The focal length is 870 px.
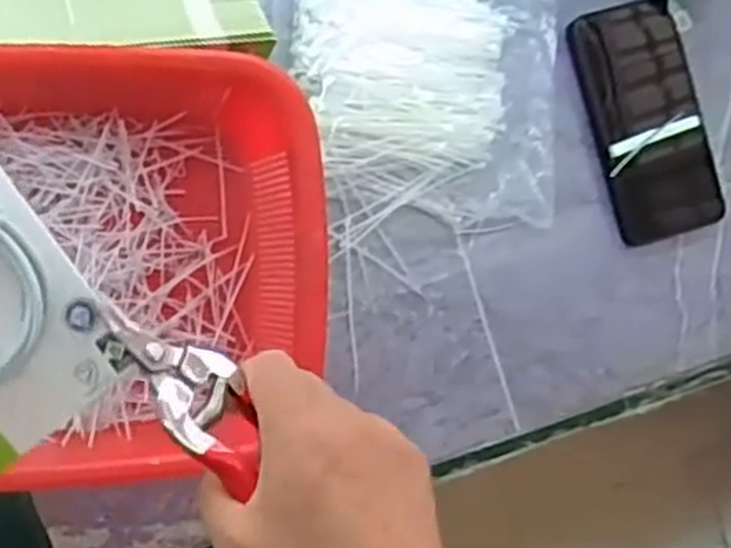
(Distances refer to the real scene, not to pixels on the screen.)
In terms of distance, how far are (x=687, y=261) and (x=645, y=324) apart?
0.060 metres

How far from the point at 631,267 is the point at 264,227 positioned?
0.924ft

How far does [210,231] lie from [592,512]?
1.832 metres

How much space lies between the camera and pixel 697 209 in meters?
0.715

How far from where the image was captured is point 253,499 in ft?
1.155

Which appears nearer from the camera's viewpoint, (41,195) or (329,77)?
(41,195)

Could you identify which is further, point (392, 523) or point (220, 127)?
point (220, 127)

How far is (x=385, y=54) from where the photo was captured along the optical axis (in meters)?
0.622

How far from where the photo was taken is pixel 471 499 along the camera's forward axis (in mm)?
2456

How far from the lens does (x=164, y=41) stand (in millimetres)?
499

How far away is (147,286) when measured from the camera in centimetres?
54.9

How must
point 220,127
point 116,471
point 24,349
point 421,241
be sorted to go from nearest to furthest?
point 24,349 < point 116,471 < point 220,127 < point 421,241

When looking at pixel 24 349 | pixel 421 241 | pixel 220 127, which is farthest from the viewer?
pixel 421 241

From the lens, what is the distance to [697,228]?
0.718 meters

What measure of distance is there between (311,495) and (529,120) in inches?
15.85

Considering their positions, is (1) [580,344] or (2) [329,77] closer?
(2) [329,77]

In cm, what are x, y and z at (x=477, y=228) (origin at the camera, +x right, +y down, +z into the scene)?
(7.4, -3.0, 65.6)

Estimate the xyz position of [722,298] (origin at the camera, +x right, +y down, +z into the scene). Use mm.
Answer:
(253, 22, 715)

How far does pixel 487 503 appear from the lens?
2.421 metres

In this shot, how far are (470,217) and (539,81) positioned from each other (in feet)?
0.356

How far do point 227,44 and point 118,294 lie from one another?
0.166 m

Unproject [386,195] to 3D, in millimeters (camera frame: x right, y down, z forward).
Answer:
(10, -53, 626)

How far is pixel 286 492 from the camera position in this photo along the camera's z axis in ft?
1.130
